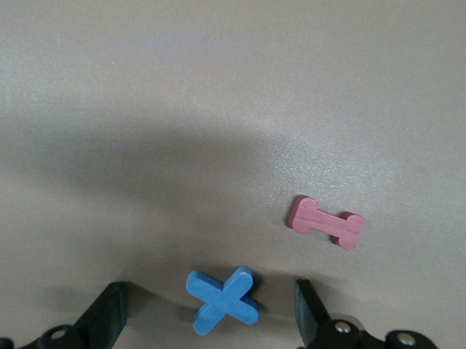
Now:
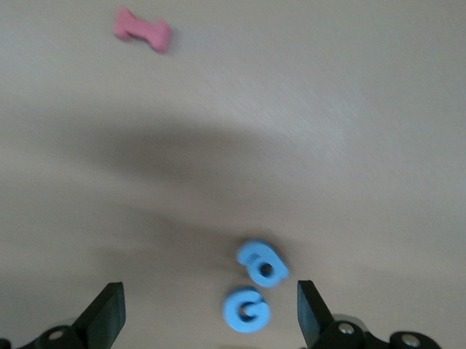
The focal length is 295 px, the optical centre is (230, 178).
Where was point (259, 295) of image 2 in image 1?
out of view
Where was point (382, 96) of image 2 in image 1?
out of view
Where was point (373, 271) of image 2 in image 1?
out of view
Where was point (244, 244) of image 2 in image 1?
out of view
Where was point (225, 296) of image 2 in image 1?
out of view
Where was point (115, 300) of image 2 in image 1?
on the gripper
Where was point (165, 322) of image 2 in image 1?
out of view
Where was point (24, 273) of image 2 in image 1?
out of view
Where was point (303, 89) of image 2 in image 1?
out of view
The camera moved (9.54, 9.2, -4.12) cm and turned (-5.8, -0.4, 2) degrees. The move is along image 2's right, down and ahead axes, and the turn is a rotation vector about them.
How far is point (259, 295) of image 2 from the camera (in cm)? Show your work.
In image 1: out of view, so can't triangulate
Estimated depth ~ 21.0 cm
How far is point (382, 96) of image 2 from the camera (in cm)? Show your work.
In image 1: out of view, so can't triangulate
Estimated depth ~ 19.4 cm
